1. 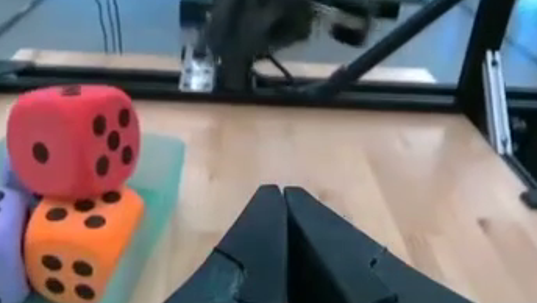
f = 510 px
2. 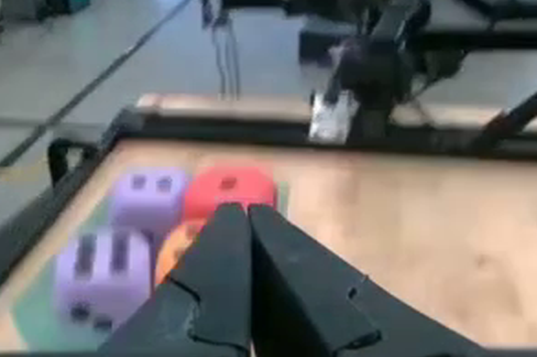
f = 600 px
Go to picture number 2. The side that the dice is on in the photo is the left.
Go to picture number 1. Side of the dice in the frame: left.
